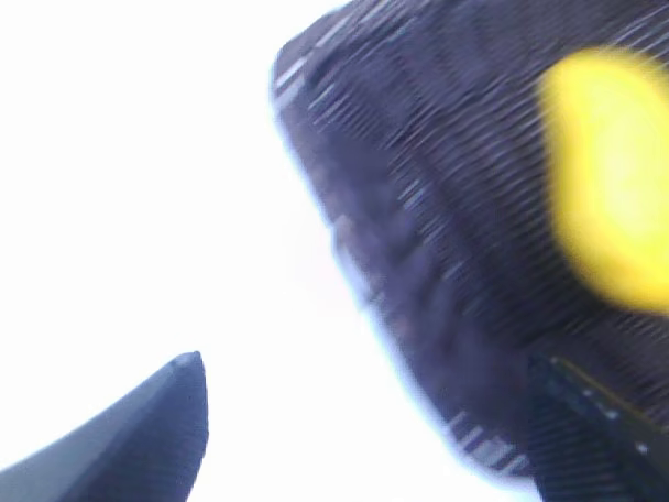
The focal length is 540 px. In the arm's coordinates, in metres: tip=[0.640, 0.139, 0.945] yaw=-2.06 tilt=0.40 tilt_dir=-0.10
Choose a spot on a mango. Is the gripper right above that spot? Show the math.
Mango: at (623, 177)
Where the gripper would land: (408, 317)
Error right in the image ≈ 0.089 m
Error up in the image ≈ 0.063 m
Image right, in the arm's axes = (cos(yaw), sin(yaw)) = (cos(-2.06), sin(-2.06)) = (-0.470, -0.883)
Image up, in the arm's axes = (-sin(yaw), cos(yaw)) = (0.883, -0.470)
Move = error right × image right + error up × image up = 0.089 × (-0.470, -0.883) + 0.063 × (0.883, -0.470) = (0.014, -0.108) m
Goal = tip + move = (0.640, 0.139) + (0.014, -0.108) = (0.654, 0.031) m
Distance to move = √(0.014² + (-0.108)²) = 0.109 m
Lined up (within 0.02 m)? 0.109 ≥ 0.02, so no
